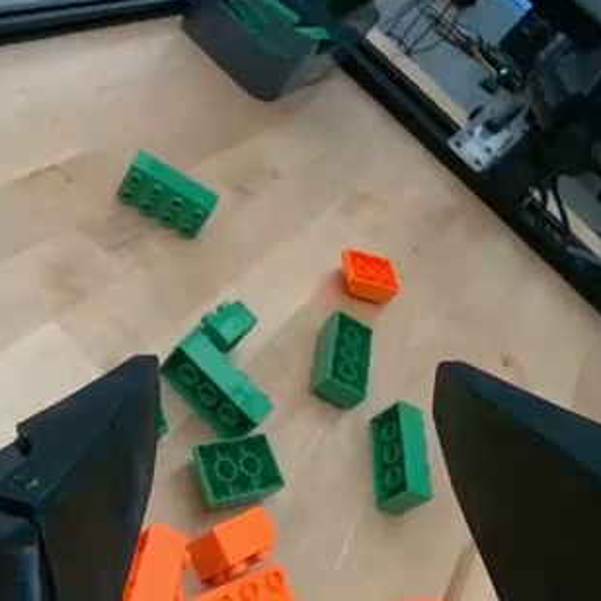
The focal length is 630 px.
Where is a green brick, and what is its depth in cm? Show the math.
Location: (399, 430)
Edges: (394, 405), (405, 509)
Apparent size = sqrt((405 - 394)**2 + (509 - 405)**2) = 105 px
True size ~ 6.8 cm
Depth = focal length * true size / apparent size = 630 * 6.8 / 105 = 40.8 cm
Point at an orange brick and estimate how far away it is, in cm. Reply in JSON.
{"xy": [369, 270], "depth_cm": 50.9}
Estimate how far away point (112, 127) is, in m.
0.49
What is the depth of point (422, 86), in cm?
83.0
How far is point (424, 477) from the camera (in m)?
0.39
